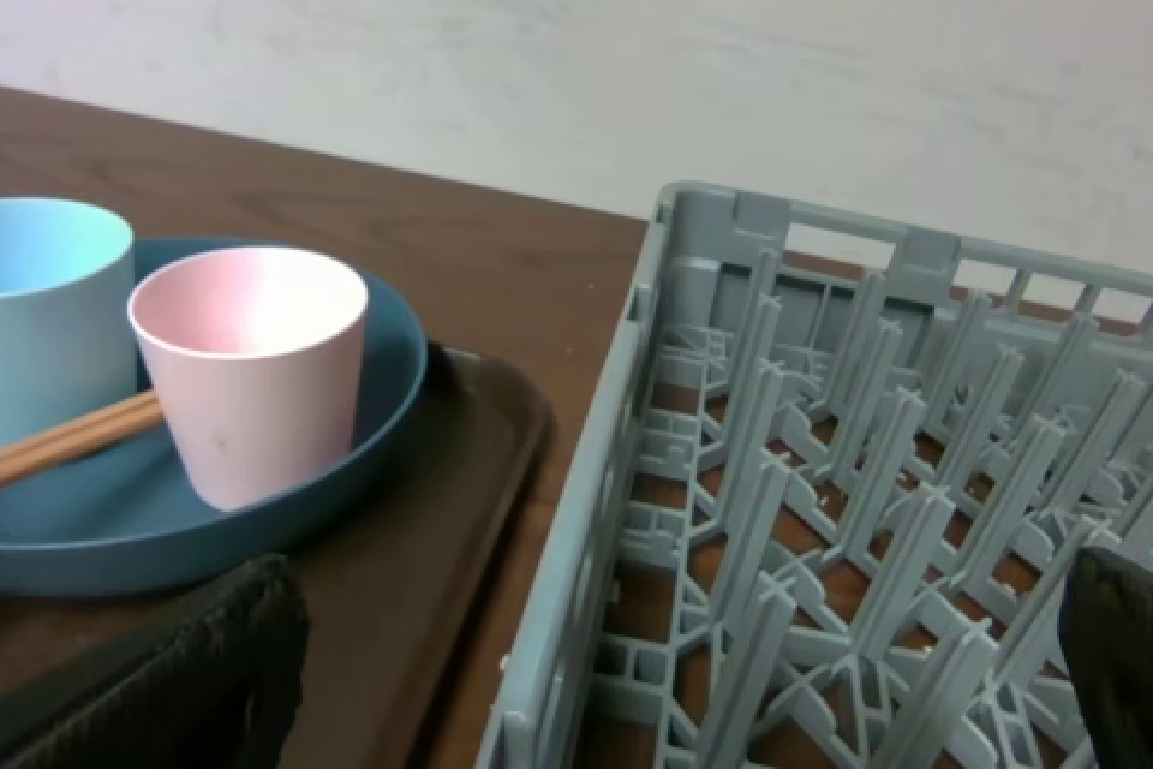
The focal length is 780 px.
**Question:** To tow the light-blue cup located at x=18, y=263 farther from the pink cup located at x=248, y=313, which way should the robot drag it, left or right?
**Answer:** Left.

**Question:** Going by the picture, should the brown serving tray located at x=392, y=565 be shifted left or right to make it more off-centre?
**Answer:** Left.

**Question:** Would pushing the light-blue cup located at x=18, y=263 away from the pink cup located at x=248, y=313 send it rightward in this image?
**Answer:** No.

